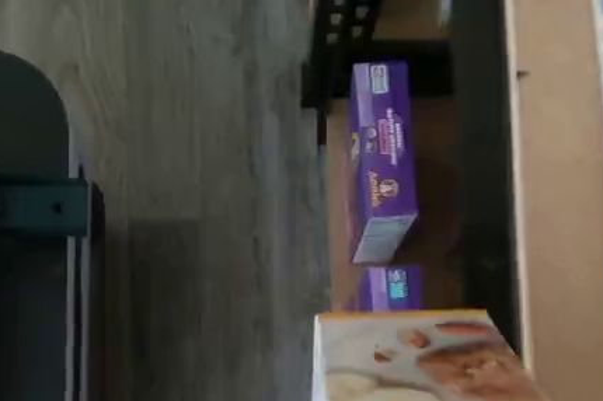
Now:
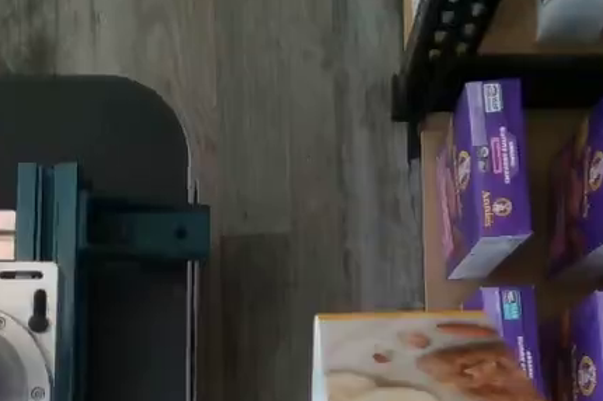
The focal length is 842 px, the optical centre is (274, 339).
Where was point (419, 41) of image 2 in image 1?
[317, 24]
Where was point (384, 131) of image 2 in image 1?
[294, 118]
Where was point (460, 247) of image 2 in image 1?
[356, 230]
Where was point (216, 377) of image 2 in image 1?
[124, 363]
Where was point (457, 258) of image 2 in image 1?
[356, 241]
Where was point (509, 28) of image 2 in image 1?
[412, 16]
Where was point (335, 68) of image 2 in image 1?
[245, 54]
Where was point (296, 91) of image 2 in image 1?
[206, 77]
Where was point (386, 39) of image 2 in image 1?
[295, 27]
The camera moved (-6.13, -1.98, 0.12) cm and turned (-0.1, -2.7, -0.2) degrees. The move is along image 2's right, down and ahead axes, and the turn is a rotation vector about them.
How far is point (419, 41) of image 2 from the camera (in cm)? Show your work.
In image 1: (317, 24)
Lens distortion: small
With the camera's turn undone = (317, 24) rotated by (0.1, 2.7, 0.2) degrees = (358, 21)
Shift in x = 358 - 419 = -61 px
Pixels from centre = 358 - 274 = 84 px
Depth = (focal length × move right - pixels from centre × move ahead) / shift = (842 × (-6.13) - 84 × 0.12) / (-61) = (-5161.46 - 10.08) / (-61) = -5171.54 / (-61) = 84.8 cm
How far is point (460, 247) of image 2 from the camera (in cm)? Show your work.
In image 1: (356, 230)
Lens distortion: small
With the camera's turn undone = (356, 230) rotated by (0.1, 2.7, 0.2) degrees = (397, 228)
Shift in x = 397 - 460 = -63 px
Pixels from centre = 397 - 274 = 123 px
Depth = (focal length × move right - pixels from centre × move ahead) / shift = (842 × (-6.13) - 123 × 0.12) / (-63) = (-5161.46 - 14.76) / (-63) = -5176.22 / (-63) = 82.2 cm
